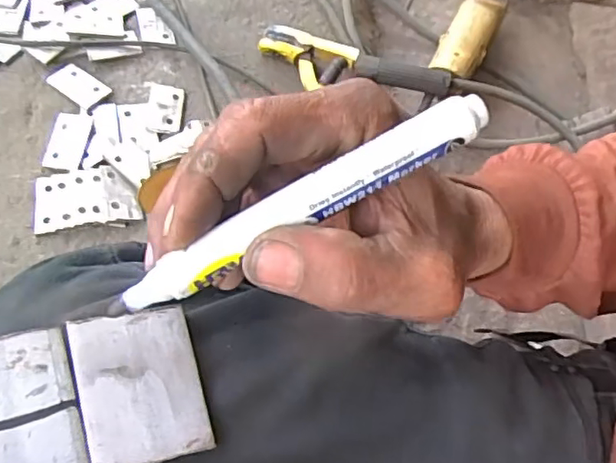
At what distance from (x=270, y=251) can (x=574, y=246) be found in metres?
0.16

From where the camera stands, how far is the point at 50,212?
24.40 inches

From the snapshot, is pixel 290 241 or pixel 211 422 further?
pixel 211 422

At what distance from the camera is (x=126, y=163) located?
0.66 m

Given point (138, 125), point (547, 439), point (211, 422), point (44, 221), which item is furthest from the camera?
point (138, 125)

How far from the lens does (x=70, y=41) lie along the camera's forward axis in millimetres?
714

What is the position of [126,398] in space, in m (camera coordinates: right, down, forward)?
(-0.061, 0.055, 0.197)

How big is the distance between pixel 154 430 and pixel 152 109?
0.57 meters

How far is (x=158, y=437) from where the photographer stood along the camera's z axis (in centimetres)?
19.6

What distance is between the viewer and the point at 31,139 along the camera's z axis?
2.191 ft

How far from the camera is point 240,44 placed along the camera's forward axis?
2.559ft

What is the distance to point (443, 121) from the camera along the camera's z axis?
0.612 ft

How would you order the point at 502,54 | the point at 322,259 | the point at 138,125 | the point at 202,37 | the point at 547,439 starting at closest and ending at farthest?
the point at 322,259
the point at 547,439
the point at 138,125
the point at 202,37
the point at 502,54

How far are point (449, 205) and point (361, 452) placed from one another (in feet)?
0.33

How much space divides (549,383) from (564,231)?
82 millimetres

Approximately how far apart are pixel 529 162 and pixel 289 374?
146 millimetres

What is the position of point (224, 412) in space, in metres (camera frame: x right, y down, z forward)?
(-0.030, 0.065, 0.212)

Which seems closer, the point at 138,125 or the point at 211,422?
the point at 211,422

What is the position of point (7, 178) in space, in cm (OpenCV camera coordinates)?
(-32.4, -5.7, 63.8)

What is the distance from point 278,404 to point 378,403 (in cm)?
4.3

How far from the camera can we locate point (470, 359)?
10.87 inches

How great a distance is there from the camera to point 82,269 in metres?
0.24

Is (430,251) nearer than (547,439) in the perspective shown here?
Yes
